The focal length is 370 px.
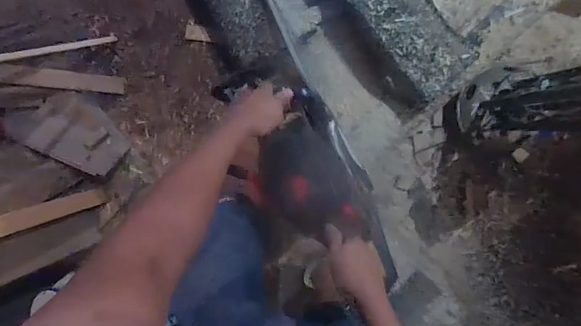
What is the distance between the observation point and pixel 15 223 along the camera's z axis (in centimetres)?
96.2

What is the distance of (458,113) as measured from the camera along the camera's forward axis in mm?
1504

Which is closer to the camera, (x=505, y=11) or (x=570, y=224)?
(x=505, y=11)

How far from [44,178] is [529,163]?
178.4 centimetres

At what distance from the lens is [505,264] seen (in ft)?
5.294

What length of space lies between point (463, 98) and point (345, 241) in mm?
1131

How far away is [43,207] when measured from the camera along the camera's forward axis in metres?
1.015

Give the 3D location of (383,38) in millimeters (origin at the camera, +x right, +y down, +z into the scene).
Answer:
(236, -319, 957)

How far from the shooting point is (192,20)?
46.15 inches

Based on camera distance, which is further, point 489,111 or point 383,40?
point 489,111

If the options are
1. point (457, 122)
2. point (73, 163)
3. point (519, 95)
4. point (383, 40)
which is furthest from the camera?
point (457, 122)

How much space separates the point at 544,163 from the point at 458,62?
36.47 inches

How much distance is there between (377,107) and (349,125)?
0.096 meters

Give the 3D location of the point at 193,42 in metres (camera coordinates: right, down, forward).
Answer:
(-0.312, -0.388, 1.185)

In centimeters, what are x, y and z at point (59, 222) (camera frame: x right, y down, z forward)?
(-65.6, 17.0, 103.7)

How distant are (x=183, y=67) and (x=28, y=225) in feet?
2.082

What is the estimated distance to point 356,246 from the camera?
55.2 centimetres

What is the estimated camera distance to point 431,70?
931mm

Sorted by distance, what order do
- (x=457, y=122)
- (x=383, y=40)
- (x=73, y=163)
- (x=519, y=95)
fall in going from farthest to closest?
(x=457, y=122) > (x=519, y=95) > (x=73, y=163) > (x=383, y=40)

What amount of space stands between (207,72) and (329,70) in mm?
390

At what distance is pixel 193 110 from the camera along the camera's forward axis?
119.5 centimetres

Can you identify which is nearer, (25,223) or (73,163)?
(25,223)

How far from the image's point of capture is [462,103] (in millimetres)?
1477
